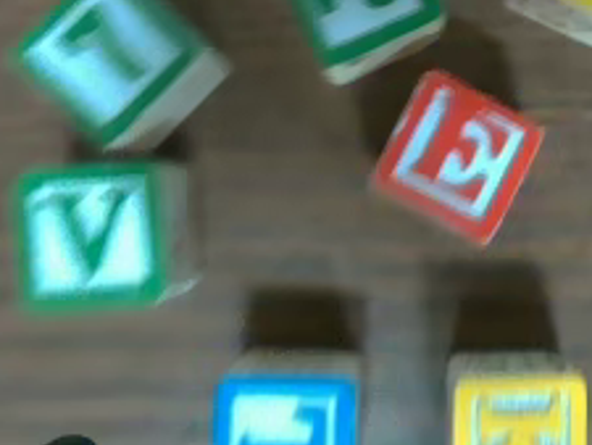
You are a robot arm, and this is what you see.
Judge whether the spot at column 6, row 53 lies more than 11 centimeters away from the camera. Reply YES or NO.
YES
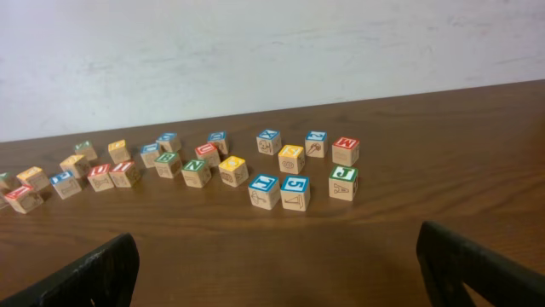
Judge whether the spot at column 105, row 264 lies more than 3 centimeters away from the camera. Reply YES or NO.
YES
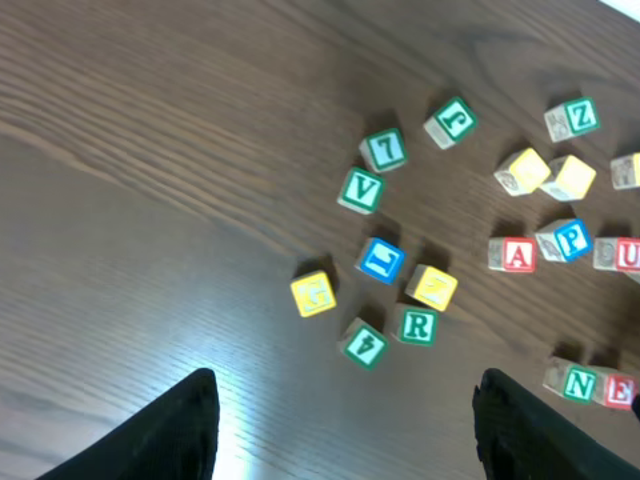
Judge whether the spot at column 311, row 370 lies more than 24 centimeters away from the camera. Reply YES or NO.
YES
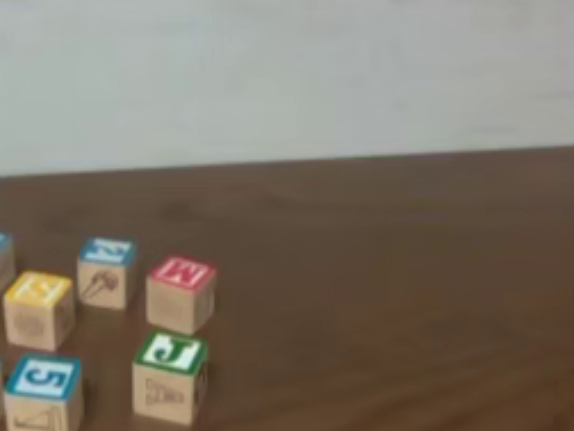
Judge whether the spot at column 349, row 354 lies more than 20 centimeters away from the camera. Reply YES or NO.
YES
